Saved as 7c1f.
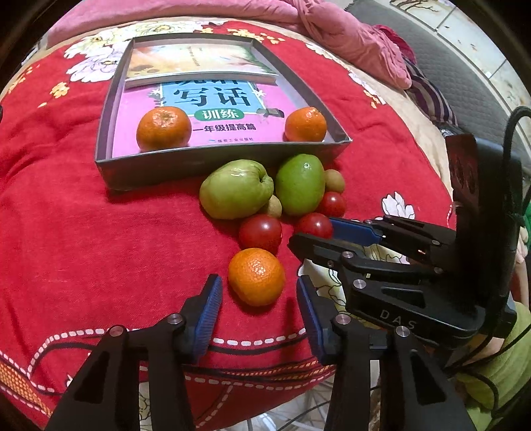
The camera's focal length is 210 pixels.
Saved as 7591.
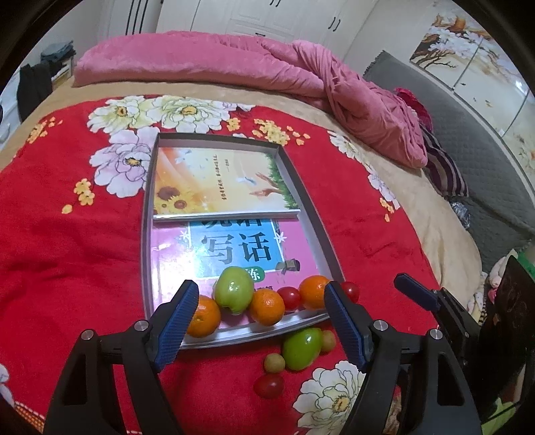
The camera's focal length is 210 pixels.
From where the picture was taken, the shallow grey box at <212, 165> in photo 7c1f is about 14.2 cm away.
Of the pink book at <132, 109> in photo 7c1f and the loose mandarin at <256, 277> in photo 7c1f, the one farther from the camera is the pink book.
